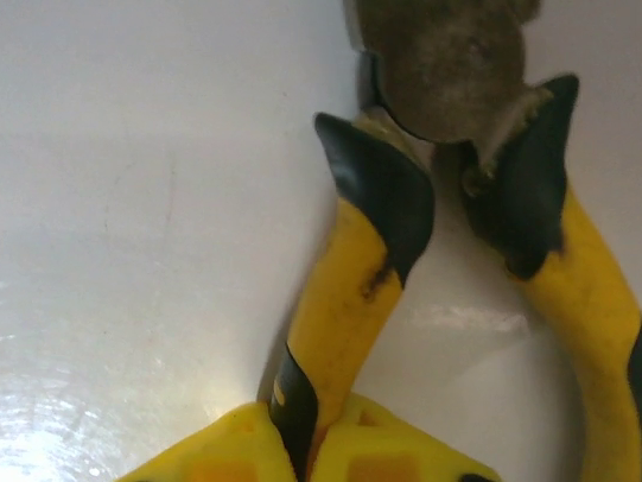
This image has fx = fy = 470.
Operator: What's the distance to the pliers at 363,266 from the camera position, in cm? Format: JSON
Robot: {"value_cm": 7}
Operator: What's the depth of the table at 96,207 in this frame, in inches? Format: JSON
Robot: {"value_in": 3}
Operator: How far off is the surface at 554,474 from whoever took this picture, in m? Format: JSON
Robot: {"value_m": 0.10}
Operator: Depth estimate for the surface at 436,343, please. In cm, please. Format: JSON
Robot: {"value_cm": 9}
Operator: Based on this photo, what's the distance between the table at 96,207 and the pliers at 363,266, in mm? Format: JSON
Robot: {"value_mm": 43}
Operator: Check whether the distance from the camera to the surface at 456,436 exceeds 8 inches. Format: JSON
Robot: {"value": false}
